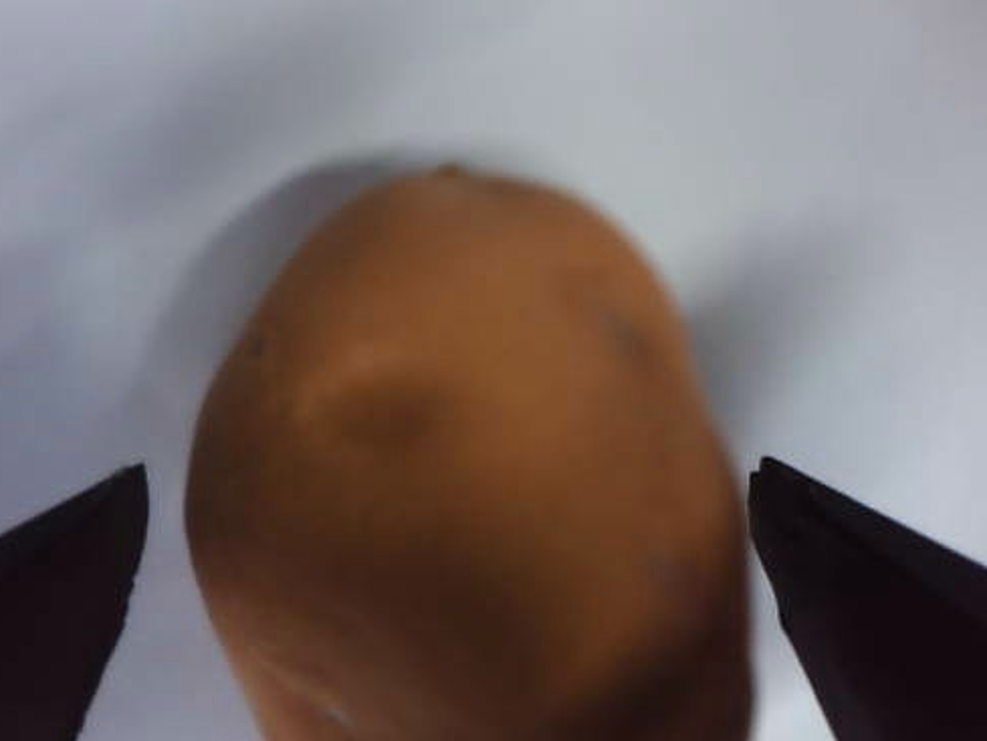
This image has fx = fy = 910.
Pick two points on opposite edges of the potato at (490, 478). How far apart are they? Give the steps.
True size ≈ 7.5 cm
Edges: (188, 478), (733, 478)
Apparent size = 733 - 188 = 545 px
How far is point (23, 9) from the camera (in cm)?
16.6
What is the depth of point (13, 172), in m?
0.163
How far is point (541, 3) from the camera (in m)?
0.173
